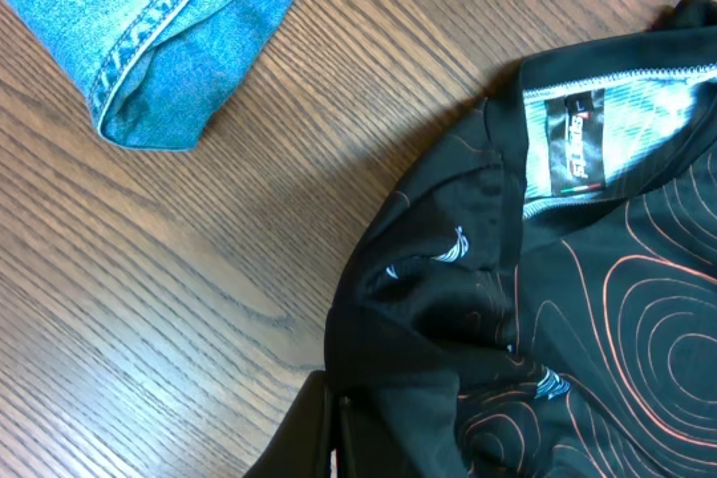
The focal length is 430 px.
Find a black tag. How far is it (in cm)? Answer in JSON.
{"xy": [572, 112], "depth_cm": 21.8}
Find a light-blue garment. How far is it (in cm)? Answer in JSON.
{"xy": [154, 55], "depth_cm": 19.3}
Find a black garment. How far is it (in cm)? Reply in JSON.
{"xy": [543, 345], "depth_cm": 23.5}
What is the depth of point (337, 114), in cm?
22.0
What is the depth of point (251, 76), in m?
0.216
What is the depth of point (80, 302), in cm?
22.3
